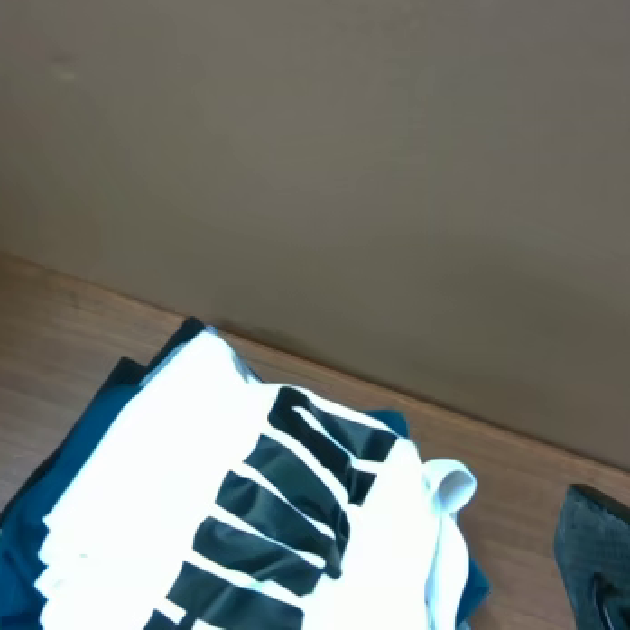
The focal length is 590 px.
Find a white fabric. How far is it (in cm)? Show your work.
Pixel: (134, 506)
Endpoints: (74, 480), (473, 480)
Span in pixels = 473 - 74 = 399 px
Actual span: about 23.6 cm
Distance = focal length * actual span / span in pixels = 590 * 23.6 / 399 = 34.9 cm
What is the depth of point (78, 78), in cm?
38.6
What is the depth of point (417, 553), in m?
0.31
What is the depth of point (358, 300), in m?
0.46
